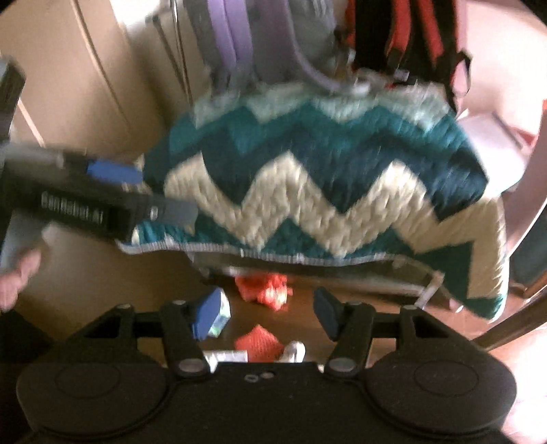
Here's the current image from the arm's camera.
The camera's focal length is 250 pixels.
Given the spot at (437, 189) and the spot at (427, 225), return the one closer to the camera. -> the spot at (437, 189)
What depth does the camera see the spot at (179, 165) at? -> 38.3 centimeters
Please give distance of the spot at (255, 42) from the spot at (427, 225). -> 43.6 centimeters
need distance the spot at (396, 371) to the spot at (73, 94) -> 110.4 centimeters
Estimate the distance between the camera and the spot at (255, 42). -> 38.2 centimeters
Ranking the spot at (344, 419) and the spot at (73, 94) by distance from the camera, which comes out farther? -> the spot at (73, 94)
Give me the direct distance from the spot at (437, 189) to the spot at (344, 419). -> 30.7 centimeters
